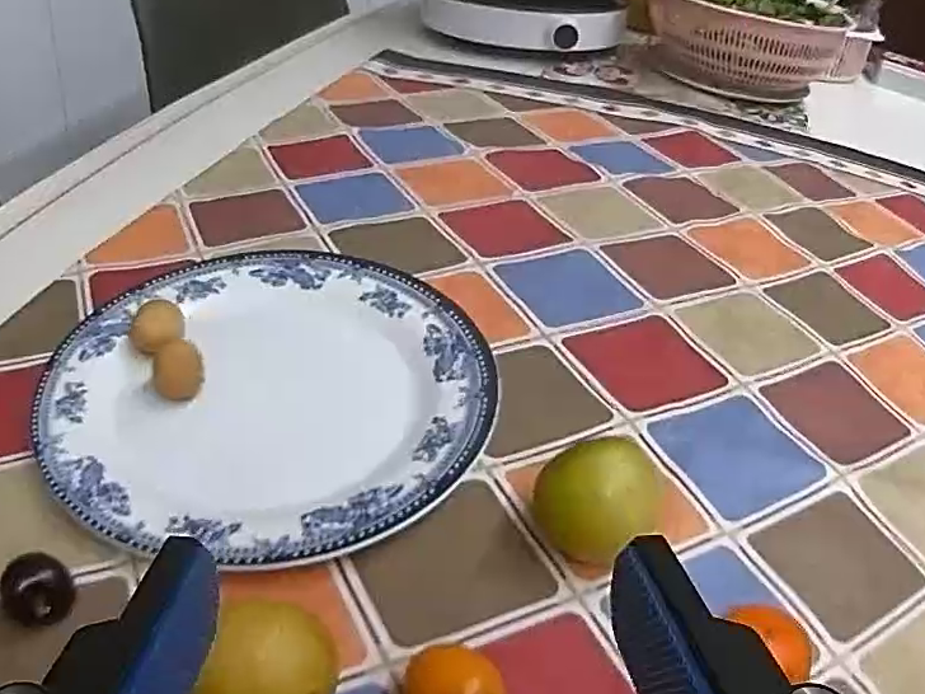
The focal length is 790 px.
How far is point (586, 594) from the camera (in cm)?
28.2
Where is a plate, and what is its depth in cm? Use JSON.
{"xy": [350, 397], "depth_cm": 36.5}
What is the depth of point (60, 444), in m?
0.319
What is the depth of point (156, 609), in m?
0.097
